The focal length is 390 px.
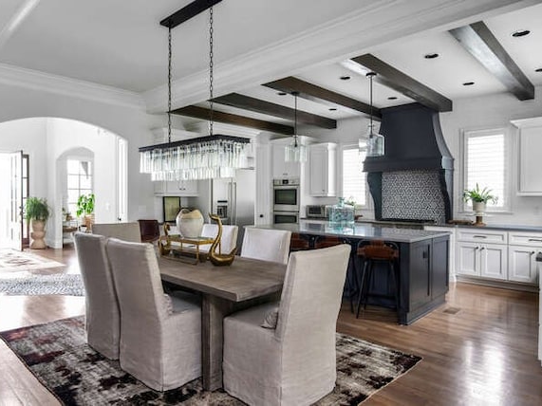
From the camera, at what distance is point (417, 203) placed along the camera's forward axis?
21.7ft

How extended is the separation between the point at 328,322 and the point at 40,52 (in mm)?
4009

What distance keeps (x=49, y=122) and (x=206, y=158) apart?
25.5 ft

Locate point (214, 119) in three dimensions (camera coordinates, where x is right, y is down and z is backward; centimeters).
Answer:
(-95, -140, -656)

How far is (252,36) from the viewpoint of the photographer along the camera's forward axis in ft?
12.3

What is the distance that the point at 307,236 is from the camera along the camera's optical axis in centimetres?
480

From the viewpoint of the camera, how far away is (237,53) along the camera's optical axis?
4.20m

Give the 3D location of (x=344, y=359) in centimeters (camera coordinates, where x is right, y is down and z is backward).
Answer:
(55, 119, -299)

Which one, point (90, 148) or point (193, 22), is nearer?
point (193, 22)

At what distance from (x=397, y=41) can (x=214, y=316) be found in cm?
256

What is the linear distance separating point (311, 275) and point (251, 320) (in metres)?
0.53

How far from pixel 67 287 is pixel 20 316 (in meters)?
1.20

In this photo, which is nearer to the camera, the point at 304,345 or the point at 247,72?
the point at 304,345

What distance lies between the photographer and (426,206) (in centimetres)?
650

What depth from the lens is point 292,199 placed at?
752 cm

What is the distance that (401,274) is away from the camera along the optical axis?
3985 millimetres

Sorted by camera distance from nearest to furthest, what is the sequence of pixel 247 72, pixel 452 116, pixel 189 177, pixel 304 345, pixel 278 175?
pixel 304 345 < pixel 189 177 < pixel 247 72 < pixel 452 116 < pixel 278 175

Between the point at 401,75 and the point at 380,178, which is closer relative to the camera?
the point at 401,75

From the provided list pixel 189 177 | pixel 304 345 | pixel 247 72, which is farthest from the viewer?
pixel 247 72

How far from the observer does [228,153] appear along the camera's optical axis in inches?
120

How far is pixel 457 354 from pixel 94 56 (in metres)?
4.53

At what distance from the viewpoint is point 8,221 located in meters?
9.17

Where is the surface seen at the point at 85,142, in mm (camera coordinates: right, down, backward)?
(-4084, -1328, -8592)
